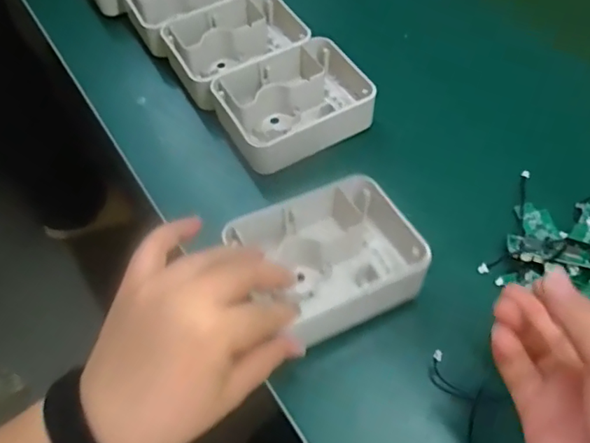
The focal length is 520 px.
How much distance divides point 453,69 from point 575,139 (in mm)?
186

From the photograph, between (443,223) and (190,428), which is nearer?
(190,428)

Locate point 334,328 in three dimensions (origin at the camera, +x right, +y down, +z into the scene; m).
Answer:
(0.026, 0.071, 0.349)

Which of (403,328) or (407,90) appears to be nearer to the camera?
(403,328)

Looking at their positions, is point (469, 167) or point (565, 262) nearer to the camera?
point (565, 262)

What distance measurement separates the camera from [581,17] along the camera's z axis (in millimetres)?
670

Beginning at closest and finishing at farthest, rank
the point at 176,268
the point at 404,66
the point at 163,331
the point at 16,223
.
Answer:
the point at 163,331
the point at 176,268
the point at 404,66
the point at 16,223

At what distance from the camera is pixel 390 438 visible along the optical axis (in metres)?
0.349

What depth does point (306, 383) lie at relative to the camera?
362mm

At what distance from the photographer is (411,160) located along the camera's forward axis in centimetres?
72.9

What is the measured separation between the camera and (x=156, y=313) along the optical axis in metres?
0.275

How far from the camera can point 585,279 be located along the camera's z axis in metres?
0.390

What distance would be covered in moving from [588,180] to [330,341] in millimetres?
492

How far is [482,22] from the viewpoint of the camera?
27.31 inches

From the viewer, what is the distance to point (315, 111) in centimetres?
48.3

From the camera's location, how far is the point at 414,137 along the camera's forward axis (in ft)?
2.380

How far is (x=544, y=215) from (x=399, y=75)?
0.346m

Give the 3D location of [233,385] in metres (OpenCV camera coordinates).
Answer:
(-0.035, 0.092, 0.296)

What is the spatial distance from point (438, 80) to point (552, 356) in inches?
20.04

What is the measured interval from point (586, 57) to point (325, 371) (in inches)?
22.52

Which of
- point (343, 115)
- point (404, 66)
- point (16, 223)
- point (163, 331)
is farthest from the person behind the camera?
point (16, 223)

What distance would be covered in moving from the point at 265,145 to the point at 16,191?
3.031 feet

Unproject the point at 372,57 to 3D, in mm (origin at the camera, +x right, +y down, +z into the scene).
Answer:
(102, -214, 685)
